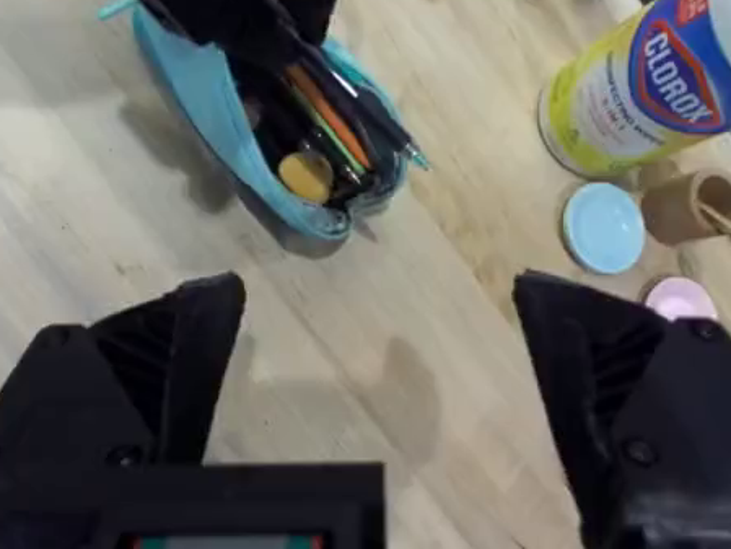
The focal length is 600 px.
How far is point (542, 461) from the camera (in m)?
0.48
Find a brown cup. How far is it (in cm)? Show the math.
Pixel: (678, 222)
Endpoints: (684, 174), (701, 237)
Size in pixels = sqrt((701 - 684)^2 + (237 - 174)^2) = 65 px
Physical size: about 5.5 cm
Distance from the camera = focal length * physical size / size in pixels = 600 * 5.5 / 65 = 50.8 cm
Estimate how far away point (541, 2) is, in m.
0.55
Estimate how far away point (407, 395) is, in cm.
45.6
